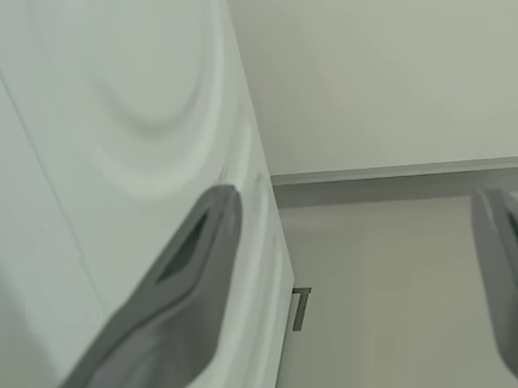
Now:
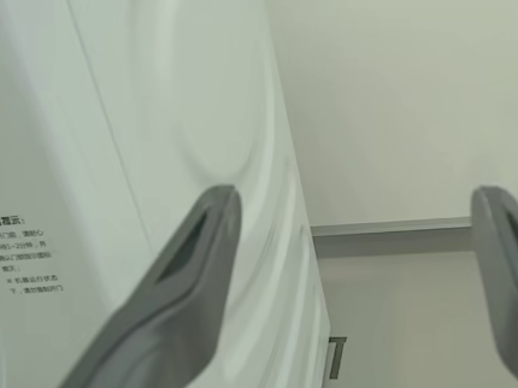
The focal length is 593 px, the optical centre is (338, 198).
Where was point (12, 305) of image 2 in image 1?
out of view
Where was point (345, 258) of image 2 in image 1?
[308, 207]
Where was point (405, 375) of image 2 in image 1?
[369, 327]
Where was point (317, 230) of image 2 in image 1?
[278, 179]
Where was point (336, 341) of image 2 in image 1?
[300, 292]
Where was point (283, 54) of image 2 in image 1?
out of view
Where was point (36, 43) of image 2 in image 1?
out of view
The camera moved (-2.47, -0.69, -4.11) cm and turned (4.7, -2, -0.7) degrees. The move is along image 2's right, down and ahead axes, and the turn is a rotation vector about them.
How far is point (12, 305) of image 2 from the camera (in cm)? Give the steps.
Same point in image 1: out of view, so can't triangulate
Estimated depth ≈ 30.7 cm
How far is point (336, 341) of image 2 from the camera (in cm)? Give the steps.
Same point in image 1: (300, 292)
Lens distortion: small
Without the rotation = (300, 292) rotated by (-4.7, 2, 0.7) degrees = (319, 342)
Shift in x = 319 − 336 = -17 px
Pixels from centre = 319 − 338 = -19 px
Depth = (focal length × move right − pixels from centre × move ahead) / shift = (593 × (-2.47) − (-19) × (-4.11)) / (-17) = (-1464.71 − 78.09) / (-17) = -1542.8 / (-17) = 90.8 cm
